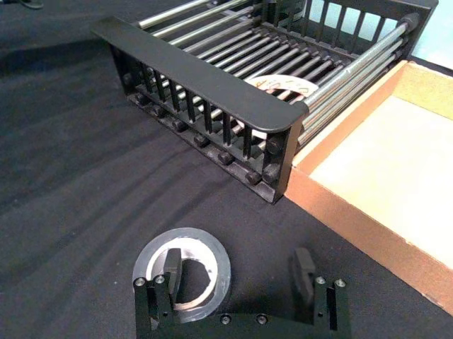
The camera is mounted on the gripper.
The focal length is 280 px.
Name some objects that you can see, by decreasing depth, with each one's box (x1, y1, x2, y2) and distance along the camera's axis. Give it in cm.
brown cardboard box: [286, 61, 453, 315]; 23.7 cm
black metal dish rack: [92, 0, 437, 203]; 19.9 cm
white tape roll: [145, 237, 218, 311]; 18.4 cm
gray tape roll: [132, 227, 231, 323]; 18.0 cm

